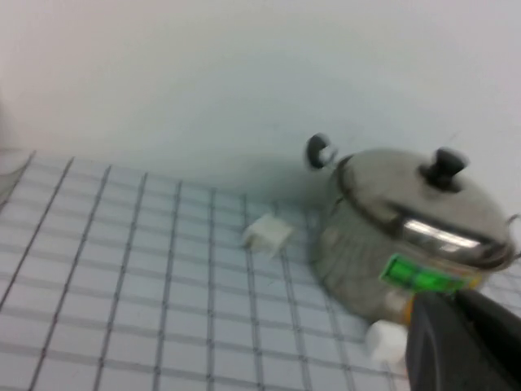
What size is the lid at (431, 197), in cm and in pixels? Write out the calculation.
Actual span ≈ 19.5 cm
Edges: (347, 158), (508, 234)
Span in the image = √((508 − 347)² + (234 − 158)²) = 178 px
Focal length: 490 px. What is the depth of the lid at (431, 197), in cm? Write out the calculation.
Distance = focal length × actual span / span in the image = 490 × 19.5 / 178 = 53.7 cm
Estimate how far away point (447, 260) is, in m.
0.502
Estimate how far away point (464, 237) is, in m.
0.505
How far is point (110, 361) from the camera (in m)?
0.419
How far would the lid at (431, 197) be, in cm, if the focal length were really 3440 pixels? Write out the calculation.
Distance = focal length × actual span / span in the image = 3440 × 19.5 / 178 = 376.9 cm
